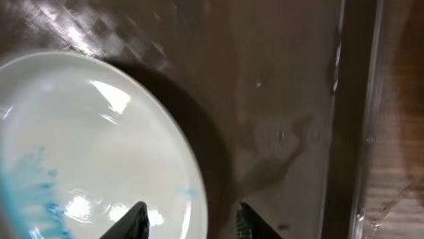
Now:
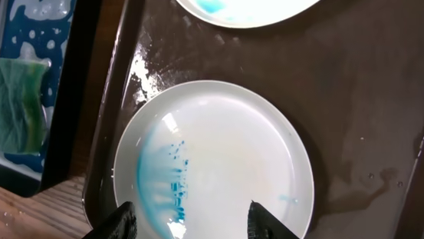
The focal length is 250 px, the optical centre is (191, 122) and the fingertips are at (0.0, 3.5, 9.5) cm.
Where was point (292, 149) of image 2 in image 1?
[170, 124]
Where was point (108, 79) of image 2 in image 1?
out of view
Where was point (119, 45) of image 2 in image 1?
out of view
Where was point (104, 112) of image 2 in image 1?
out of view
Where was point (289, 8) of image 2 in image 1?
out of view
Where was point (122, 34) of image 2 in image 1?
out of view
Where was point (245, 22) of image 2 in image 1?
out of view
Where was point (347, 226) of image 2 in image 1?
[267, 207]
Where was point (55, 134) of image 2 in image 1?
out of view
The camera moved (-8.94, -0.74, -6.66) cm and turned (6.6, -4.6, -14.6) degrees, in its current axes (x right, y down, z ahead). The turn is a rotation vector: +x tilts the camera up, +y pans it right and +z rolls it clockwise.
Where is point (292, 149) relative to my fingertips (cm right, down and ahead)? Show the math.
Same point in image 1: (170, 124)
Lens distortion: small
With the camera's turn undone = (170, 124) rotated by (-6.6, 4.6, 14.6) degrees = (186, 150)
Parallax in x = 186 - 292 = -106 px
Pixels from centre = 186 - 191 = -5 px
Depth = (focal length * move right - pixels from centre * move ahead) / parallax = (250 * (-8.94) - (-5) * (-6.66)) / (-106) = (-2235 - 33.3) / (-106) = -2268.3 / (-106) = 21.4 cm
Right of the camera = (x - centre x) * depth / focal length = (292 - 191) * 21.4 / 250 = 8.6 cm
Down from the camera = (y - centre y) * depth / focal length = (149 - 122) * 21.4 / 250 = 2.3 cm
From the fingertips = (right, down, depth) - fingertips = (8.6, 2.3, 21.4) - (0.0, 3.5, 9.5) = (8.6, -1.2, 11.9) cm
Between the fingers? no
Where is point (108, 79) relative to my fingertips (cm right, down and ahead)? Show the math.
Same point in image 1: out of view, so can't triangulate
Depth by eye: about 27.5 cm
Right of the camera = (x - centre x) * depth / focal length = (108 - 191) * 27.5 / 250 = -9.1 cm
Down from the camera = (y - centre y) * depth / focal length = (79 - 122) * 27.5 / 250 = -4.7 cm
From the fingertips = (right, down, depth) - fingertips = (-9.1, -4.7, 27.5) - (0.0, 3.5, 9.5) = (-9.1, -8.2, 18.0) cm
Between the fingers? no
